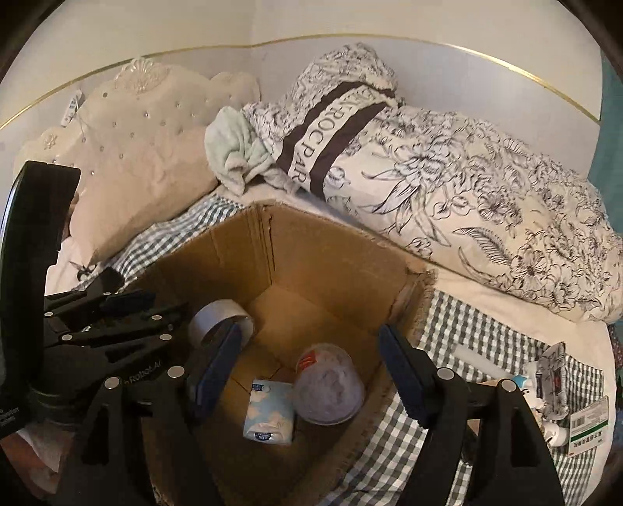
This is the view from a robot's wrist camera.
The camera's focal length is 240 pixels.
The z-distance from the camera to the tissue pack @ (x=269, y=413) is 215 millimetres.
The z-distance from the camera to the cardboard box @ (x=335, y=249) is 271 millimetres.
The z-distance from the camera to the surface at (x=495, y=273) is 352 millimetres.
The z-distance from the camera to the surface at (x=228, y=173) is 586 millimetres.
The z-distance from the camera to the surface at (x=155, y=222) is 471 millimetres.
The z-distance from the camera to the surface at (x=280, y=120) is 504 millimetres.
